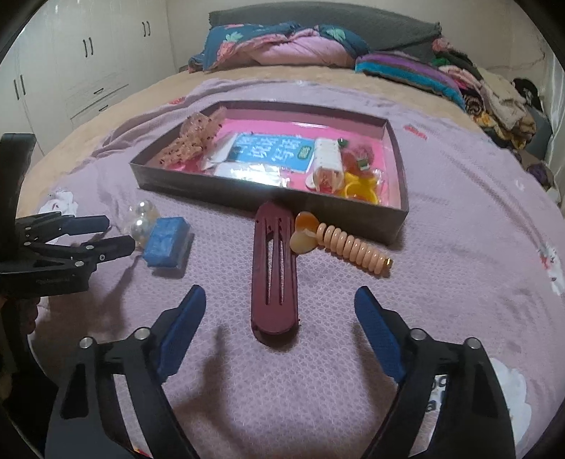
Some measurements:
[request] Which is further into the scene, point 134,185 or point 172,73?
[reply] point 172,73
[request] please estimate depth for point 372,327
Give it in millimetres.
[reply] 86 mm
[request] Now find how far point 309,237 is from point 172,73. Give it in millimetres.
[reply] 3076 mm
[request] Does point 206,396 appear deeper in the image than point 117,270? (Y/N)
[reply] N
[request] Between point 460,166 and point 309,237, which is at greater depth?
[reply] point 460,166
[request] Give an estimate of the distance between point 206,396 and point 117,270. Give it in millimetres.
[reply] 137 mm
